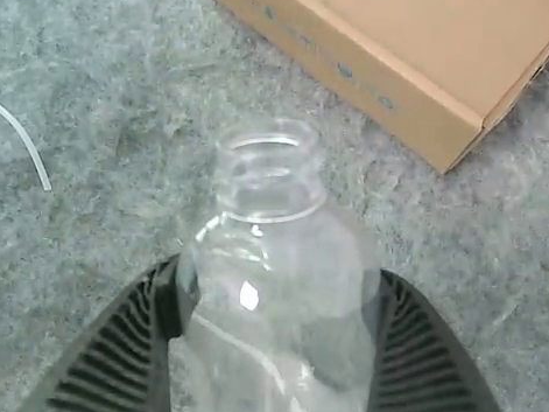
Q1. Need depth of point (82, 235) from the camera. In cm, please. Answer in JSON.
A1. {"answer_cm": 25.6}

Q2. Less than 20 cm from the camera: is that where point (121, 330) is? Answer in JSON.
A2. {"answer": true}

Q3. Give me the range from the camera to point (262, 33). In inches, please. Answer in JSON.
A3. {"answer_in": 10.8}

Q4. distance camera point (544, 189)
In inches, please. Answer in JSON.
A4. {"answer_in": 9.9}

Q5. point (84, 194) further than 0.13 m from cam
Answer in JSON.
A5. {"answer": true}

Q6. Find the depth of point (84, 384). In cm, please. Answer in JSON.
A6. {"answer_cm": 9.1}

